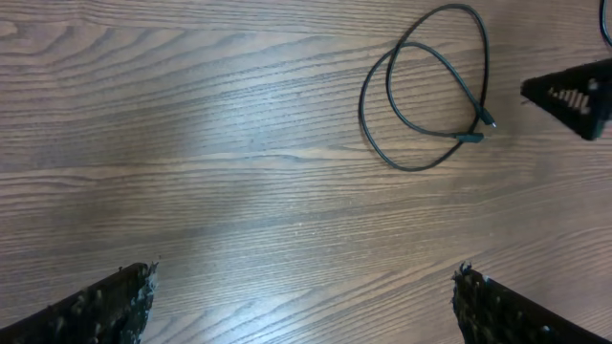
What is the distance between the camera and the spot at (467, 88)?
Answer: approximately 15.6 inches
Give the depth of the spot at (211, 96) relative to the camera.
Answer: approximately 12.0 inches
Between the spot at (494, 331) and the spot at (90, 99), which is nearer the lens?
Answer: the spot at (494, 331)
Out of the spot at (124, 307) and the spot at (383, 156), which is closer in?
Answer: the spot at (124, 307)
